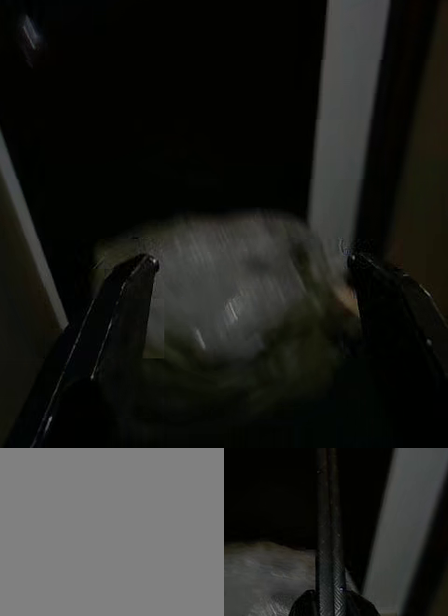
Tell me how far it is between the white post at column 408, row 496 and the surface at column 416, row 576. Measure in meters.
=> 0.283 m
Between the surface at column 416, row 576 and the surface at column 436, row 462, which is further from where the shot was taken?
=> The surface at column 416, row 576
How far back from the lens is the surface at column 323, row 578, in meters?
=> 0.093 m
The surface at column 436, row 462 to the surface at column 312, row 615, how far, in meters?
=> 0.879 m
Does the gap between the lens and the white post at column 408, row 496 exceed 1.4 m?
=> No
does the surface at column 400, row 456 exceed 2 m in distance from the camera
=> No
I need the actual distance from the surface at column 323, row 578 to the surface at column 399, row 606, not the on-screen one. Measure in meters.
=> 1.059 m
